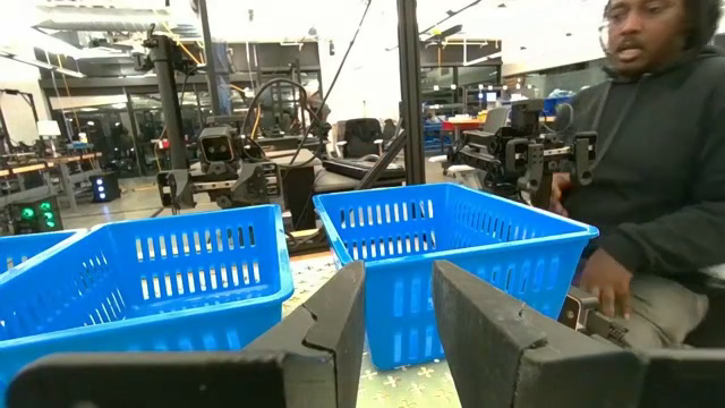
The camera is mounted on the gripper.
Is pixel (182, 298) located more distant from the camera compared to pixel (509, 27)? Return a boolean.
false
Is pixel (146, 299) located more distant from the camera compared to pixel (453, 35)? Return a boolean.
false
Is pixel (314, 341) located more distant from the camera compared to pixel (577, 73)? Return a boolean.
false
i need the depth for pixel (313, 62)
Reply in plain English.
It's 5.25 m away.
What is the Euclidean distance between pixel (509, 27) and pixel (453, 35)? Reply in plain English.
My estimate is 0.78 m.
